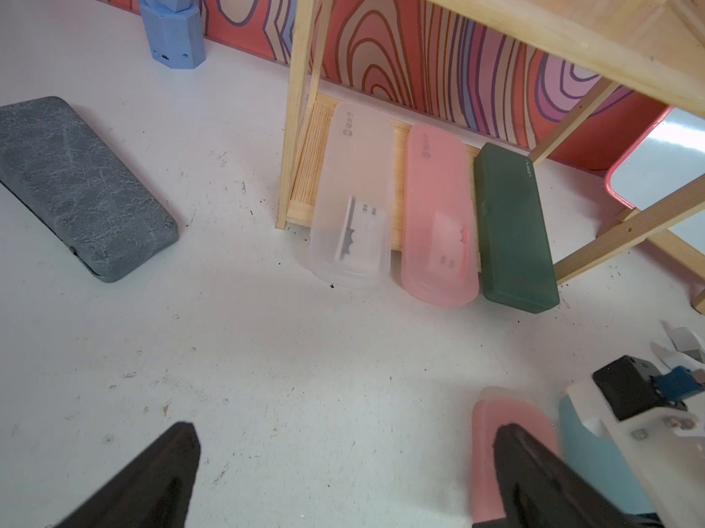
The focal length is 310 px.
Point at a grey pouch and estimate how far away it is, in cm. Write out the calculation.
Location: (65, 181)
Opposite edges: (0, 106), (145, 262)
Apparent span = √((145 - 0)² + (262 - 106)²) = 213 px
Real span ≈ 16.4 cm
Distance = focal length · real span / apparent span = 310 · 16.4 / 213 = 23.9 cm
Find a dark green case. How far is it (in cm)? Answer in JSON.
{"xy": [512, 225], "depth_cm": 33.3}
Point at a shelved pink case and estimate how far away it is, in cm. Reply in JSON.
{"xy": [437, 221], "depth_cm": 31.7}
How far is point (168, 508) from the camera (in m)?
0.082
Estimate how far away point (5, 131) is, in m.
0.239
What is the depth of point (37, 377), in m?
0.208
